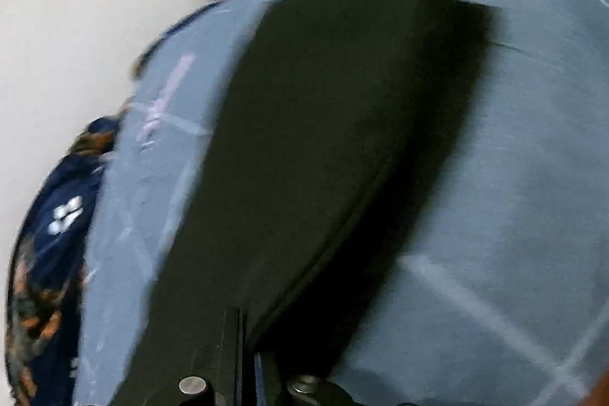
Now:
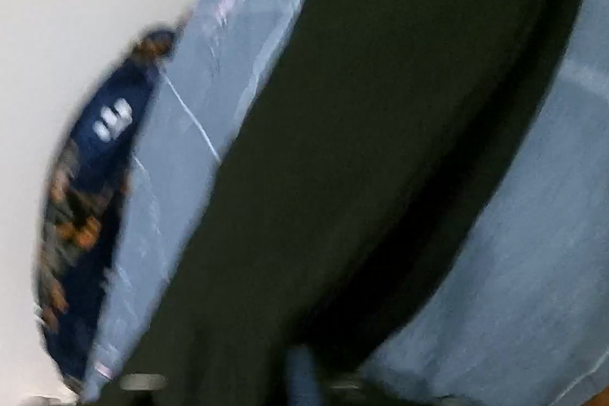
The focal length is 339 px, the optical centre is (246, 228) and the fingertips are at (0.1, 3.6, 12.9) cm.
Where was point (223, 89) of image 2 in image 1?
[157, 193]
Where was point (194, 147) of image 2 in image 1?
[138, 249]
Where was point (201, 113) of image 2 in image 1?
[140, 217]
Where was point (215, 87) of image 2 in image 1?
[151, 191]
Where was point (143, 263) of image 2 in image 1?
[103, 355]
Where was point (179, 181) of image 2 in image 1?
[128, 282]
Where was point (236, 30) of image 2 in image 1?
[167, 136]
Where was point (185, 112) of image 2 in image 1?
[128, 214]
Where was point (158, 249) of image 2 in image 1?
[115, 342]
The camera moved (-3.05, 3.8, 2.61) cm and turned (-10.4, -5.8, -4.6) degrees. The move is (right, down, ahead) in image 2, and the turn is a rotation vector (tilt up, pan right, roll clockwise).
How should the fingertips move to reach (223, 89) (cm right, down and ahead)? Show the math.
Match in image 1: (157, 193)
Lens distortion: too large to triangulate
Depth by eye: about 25.4 cm
Right of the camera: about -1.9 cm
Down from the camera: about -11.0 cm
From the fingertips = (right, down, depth) - fingertips = (-1.9, -11.0, 25.4) - (0.1, 3.6, 12.9) = (-2.0, -14.6, 12.5) cm
If I closed now, would that point be between the fingertips? no
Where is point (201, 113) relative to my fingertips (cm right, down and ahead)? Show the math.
Match in image 1: (140, 217)
Lens distortion: too large to triangulate
Depth by eye: about 28.7 cm
Right of the camera: about -4.0 cm
Down from the camera: about -10.1 cm
From the fingertips = (right, down, depth) - fingertips = (-4.0, -10.1, 28.7) - (0.1, 3.6, 12.9) = (-4.1, -13.7, 15.8) cm
If I closed now, would that point be between the fingertips? no
